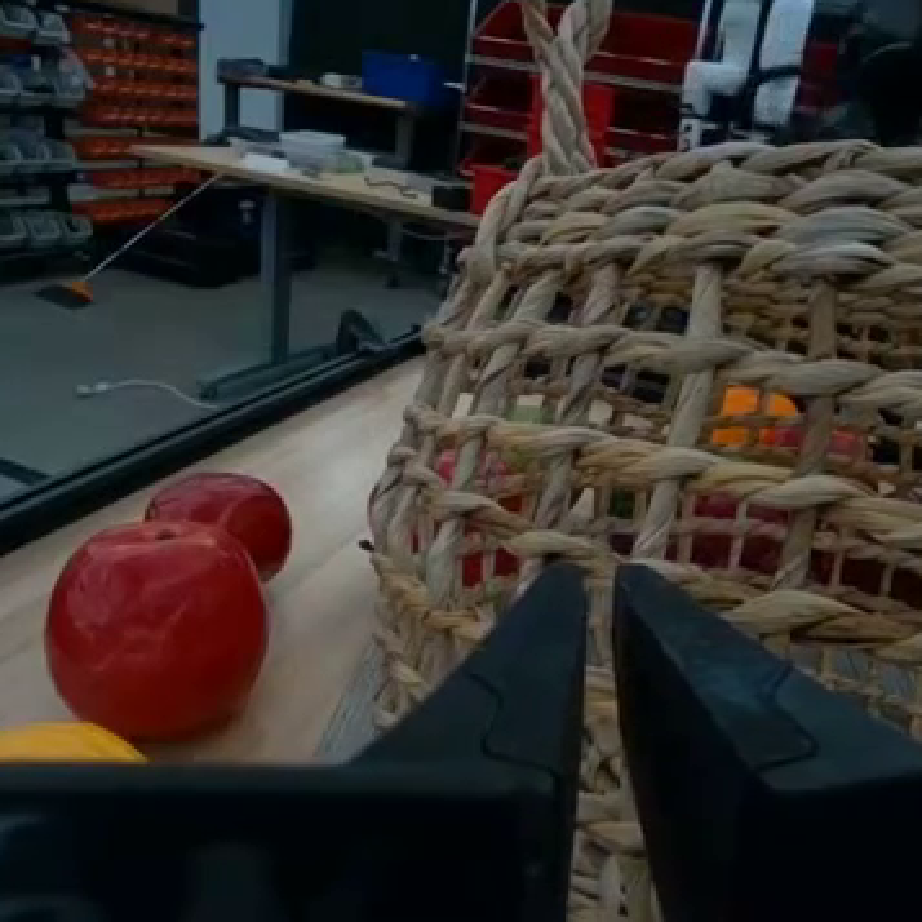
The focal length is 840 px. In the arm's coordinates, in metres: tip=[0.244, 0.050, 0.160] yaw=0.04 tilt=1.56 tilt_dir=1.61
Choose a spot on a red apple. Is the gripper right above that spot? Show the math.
Red apple: at (156, 626)
Where the gripper would land: below the image
Error right in the image: about -0.123 m
Error up in the image: about 0.149 m
Image right, in the arm's axes = (cos(yaw), sin(yaw)) = (cos(0.04), sin(0.04)) = (0.999, 0.040)
Image up, in the arm's axes = (-sin(yaw), cos(yaw)) = (-0.040, 0.999)
Move = error right * image right + error up * image up = -0.123 * (0.999, 0.040) + 0.149 * (-0.040, 0.999) = (-0.129, 0.144) m
Goal = tip + move = (0.244, 0.050) + (-0.129, 0.144) = (0.115, 0.194) m
Length of the move = sqrt((-0.129)^2 + 0.144^2) = 0.193 m
Lined up (within 0.02 m)? 0.193 >= 0.02, so no
